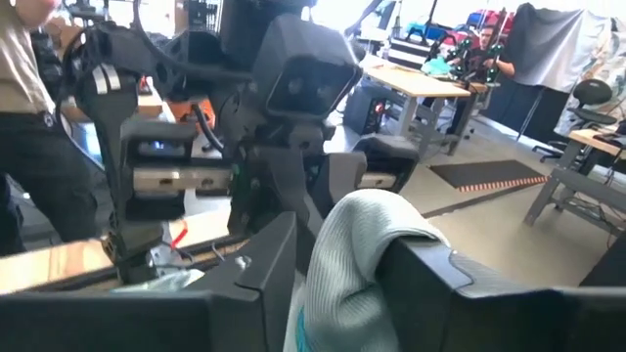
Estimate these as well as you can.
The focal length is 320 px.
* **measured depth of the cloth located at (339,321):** 0.093 m
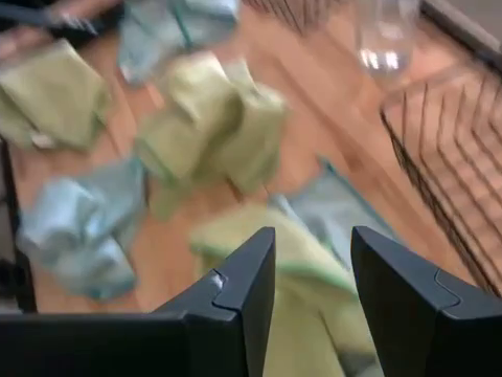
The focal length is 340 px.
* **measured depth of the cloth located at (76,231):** 0.439 m
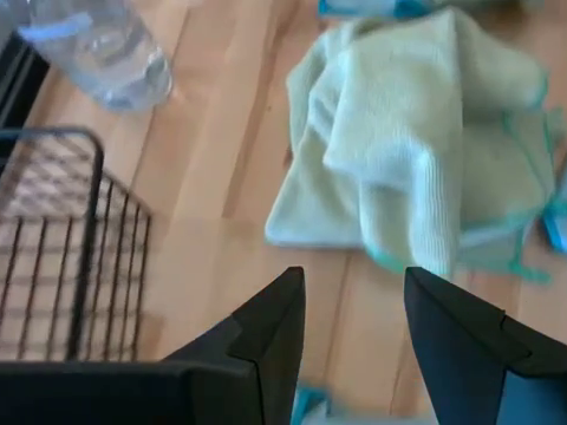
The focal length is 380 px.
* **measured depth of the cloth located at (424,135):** 0.222 m
